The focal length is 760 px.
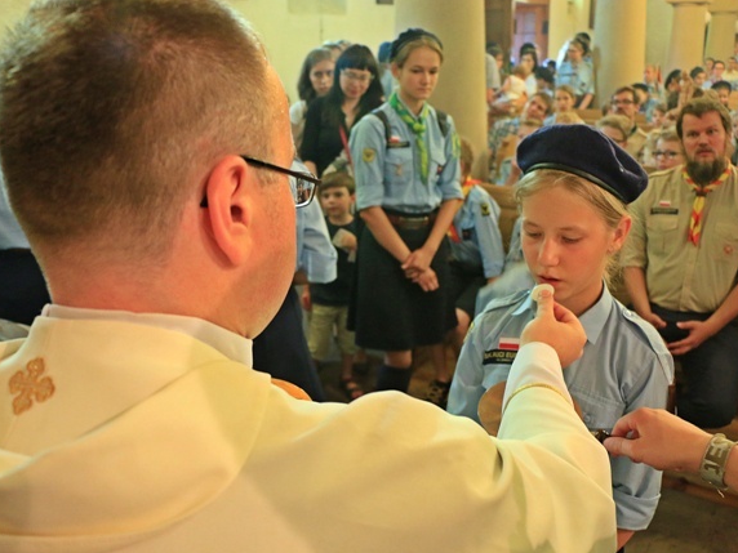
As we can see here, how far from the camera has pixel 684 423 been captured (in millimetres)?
1402

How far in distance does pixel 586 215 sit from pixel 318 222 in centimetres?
171

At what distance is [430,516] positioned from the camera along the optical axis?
83cm

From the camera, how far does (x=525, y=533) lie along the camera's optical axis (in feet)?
2.87

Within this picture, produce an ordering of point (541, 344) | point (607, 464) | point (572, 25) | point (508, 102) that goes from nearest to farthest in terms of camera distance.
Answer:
point (607, 464) → point (541, 344) → point (508, 102) → point (572, 25)

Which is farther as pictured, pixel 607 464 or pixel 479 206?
pixel 479 206

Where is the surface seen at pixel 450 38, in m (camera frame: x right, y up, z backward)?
(0.67, 1.95, -6.20)

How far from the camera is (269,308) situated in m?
1.00

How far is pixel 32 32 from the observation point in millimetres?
858

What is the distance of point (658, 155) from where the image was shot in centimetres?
447

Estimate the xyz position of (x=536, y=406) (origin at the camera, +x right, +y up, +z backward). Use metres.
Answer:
(0.23, -0.18, -1.05)

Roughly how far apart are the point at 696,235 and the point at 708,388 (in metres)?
0.72

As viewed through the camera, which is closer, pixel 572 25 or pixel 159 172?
pixel 159 172

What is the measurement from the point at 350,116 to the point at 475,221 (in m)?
1.15

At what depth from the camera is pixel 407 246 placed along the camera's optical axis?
3.77 m

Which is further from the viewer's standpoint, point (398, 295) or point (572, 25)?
point (572, 25)

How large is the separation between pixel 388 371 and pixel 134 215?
3.14m

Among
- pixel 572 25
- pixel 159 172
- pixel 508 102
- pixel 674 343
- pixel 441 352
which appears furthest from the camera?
pixel 572 25

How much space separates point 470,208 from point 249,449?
3710 millimetres

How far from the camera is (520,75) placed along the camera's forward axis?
11524 millimetres

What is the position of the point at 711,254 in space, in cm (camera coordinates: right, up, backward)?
(160, 10, -350)

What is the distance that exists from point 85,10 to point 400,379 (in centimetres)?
322

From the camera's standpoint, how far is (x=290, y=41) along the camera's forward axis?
29.2 ft
